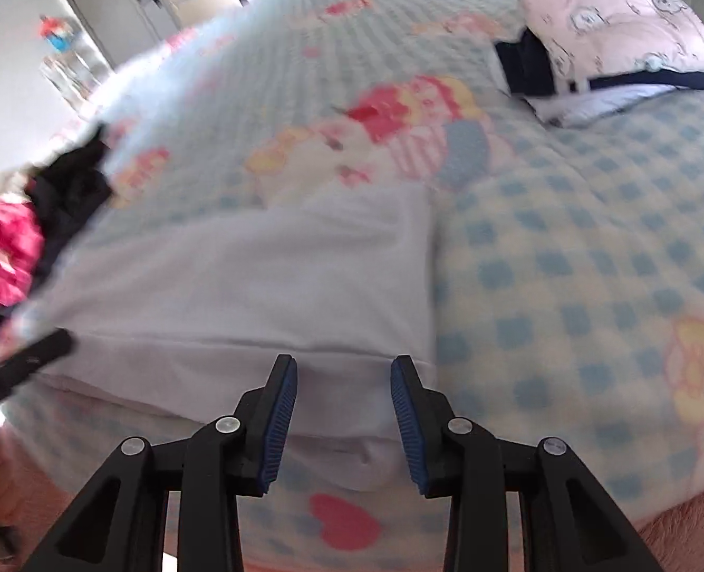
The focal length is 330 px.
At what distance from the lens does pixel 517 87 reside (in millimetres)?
230

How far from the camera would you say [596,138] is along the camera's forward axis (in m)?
0.18

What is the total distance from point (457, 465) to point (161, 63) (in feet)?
4.06

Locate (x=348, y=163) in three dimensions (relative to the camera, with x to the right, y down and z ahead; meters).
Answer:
(-0.002, -0.098, 0.248)

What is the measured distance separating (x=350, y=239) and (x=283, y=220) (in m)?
0.04

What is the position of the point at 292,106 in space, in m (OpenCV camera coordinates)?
(-0.067, -0.207, 0.328)

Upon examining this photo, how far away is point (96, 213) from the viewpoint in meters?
0.34

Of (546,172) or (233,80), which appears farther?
(233,80)

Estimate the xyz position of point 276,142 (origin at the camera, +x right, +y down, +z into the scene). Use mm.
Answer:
(-72, -138, 285)

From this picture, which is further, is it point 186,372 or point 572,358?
point 186,372

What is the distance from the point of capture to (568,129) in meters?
0.21

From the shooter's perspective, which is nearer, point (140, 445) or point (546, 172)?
point (140, 445)

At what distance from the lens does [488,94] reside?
0.828 ft

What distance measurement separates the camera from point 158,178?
0.34 meters

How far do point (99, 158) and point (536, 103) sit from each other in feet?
2.40

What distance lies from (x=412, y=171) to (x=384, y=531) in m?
0.21

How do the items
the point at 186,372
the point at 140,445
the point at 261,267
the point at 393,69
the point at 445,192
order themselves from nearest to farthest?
1. the point at 140,445
2. the point at 186,372
3. the point at 261,267
4. the point at 445,192
5. the point at 393,69

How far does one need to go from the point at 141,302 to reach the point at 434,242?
0.598 feet

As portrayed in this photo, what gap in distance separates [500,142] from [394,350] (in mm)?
180

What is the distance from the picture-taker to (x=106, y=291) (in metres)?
0.19

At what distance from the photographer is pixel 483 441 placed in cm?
7.0

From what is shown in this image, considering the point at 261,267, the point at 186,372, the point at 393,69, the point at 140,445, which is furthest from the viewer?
the point at 393,69

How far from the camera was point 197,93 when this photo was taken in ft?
1.59
